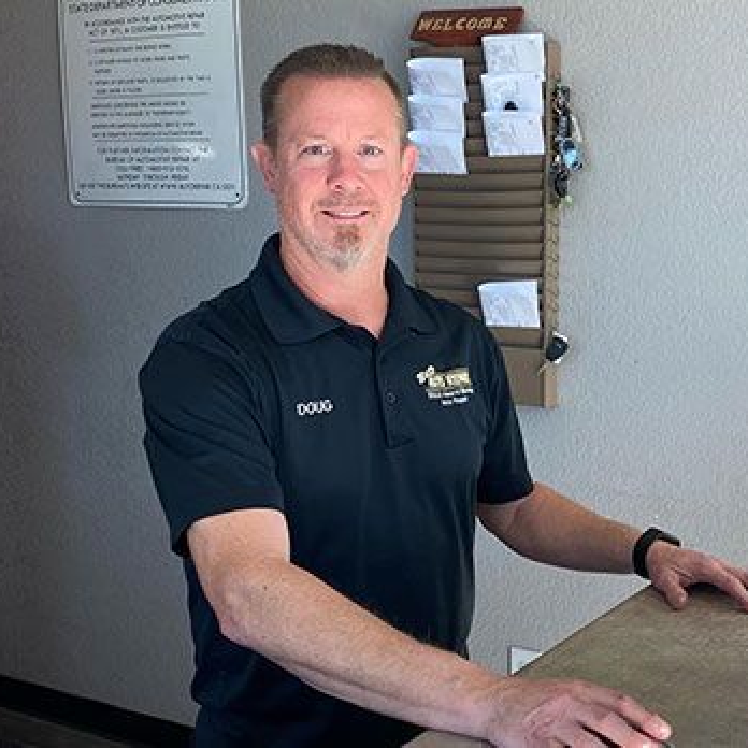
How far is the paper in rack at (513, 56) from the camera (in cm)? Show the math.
Edges: (482, 53), (545, 53)
Real size ≈ 12.5 cm
Apparent size = 545 - 482 = 63 px
Focal length ≈ 1220 px
Distance = focal length × real size / apparent size = 1220 × 12.5 / 63 = 242.1 cm
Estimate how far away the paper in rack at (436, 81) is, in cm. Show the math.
Edges: (407, 78), (465, 78)
Real size ≈ 11.8 cm
Apparent size = 465 - 407 = 58 px
Distance = focal length × real size / apparent size = 1220 × 11.8 / 58 = 248.2 cm
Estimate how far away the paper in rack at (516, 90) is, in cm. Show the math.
Edges: (482, 91), (543, 91)
Real size ≈ 12.2 cm
Apparent size = 543 - 482 = 61 px
Distance = focal length × real size / apparent size = 1220 × 12.2 / 61 = 244.0 cm
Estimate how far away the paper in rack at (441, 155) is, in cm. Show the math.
Edges: (409, 139), (464, 139)
Real size ≈ 11.3 cm
Apparent size = 464 - 409 = 55 px
Distance = focal length × real size / apparent size = 1220 × 11.3 / 55 = 250.7 cm
